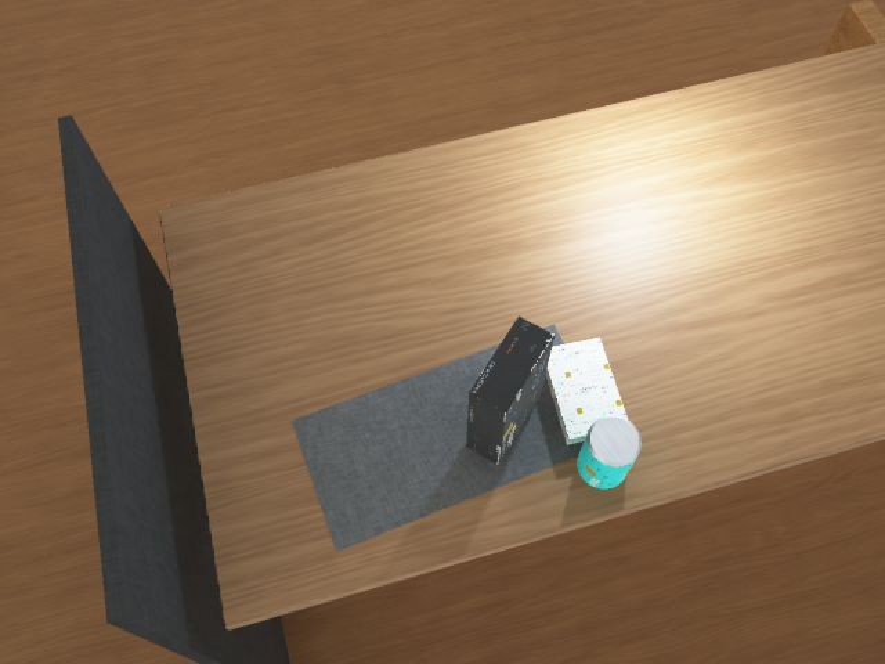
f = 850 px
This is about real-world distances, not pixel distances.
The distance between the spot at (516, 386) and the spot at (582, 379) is 9.2 inches.
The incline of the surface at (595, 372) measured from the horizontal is 0°.
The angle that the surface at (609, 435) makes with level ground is 0°.
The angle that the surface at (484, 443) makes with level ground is 90°.
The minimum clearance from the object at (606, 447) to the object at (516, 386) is 3.7 inches.
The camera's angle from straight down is 28°.
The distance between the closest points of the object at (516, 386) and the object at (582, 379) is 0.7 inches.
